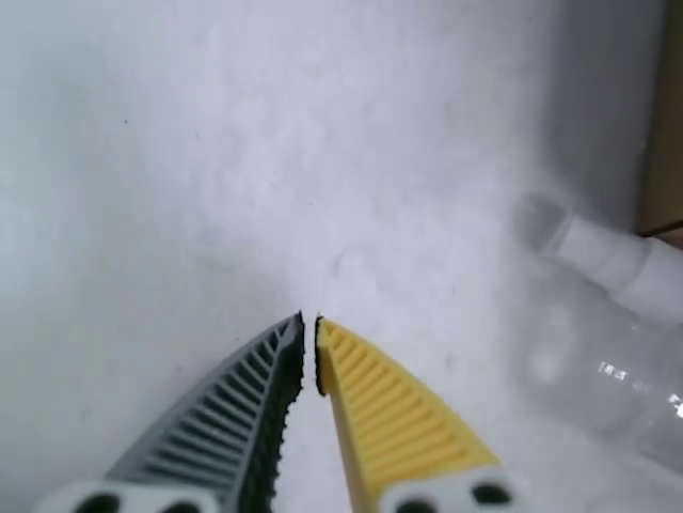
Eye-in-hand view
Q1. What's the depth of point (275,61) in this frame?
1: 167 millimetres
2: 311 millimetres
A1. 1: 167 millimetres

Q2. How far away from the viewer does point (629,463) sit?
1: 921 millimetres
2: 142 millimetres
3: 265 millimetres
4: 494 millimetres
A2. 2: 142 millimetres

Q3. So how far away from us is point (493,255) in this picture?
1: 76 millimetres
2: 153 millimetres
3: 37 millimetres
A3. 2: 153 millimetres

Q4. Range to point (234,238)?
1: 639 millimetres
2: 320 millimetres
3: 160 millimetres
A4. 3: 160 millimetres

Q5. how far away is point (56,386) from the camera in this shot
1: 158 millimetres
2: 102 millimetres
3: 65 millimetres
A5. 1: 158 millimetres

